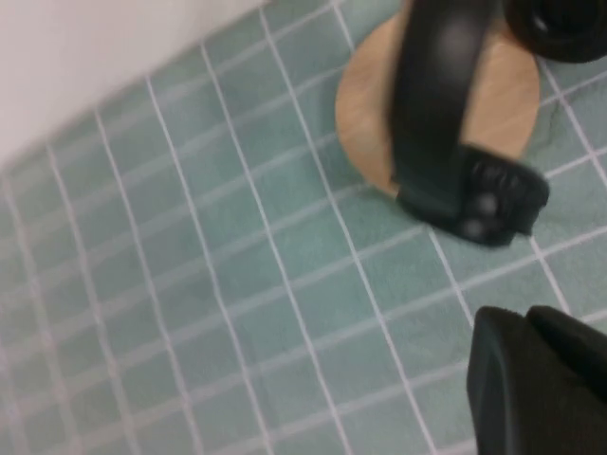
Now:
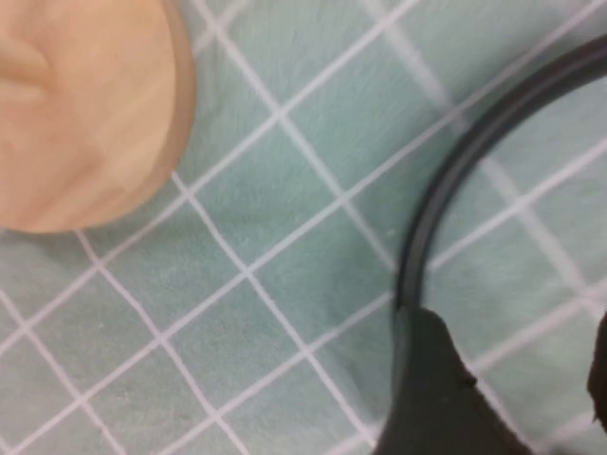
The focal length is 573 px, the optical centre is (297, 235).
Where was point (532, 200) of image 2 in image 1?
out of view
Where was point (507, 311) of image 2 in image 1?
out of view
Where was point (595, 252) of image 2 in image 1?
out of view
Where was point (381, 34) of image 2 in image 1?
out of view
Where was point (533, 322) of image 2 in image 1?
out of view
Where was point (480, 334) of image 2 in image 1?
out of view
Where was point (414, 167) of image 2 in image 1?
out of view
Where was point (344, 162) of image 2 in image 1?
out of view
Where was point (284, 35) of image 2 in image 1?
out of view
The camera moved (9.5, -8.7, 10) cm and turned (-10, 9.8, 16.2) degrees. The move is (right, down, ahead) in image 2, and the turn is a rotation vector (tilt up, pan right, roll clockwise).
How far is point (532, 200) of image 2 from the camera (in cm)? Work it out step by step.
In image 1: out of view, so can't triangulate
Estimated depth: about 18.5 cm
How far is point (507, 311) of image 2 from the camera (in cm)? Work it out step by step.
In image 1: out of view, so can't triangulate
Estimated depth: about 19.1 cm
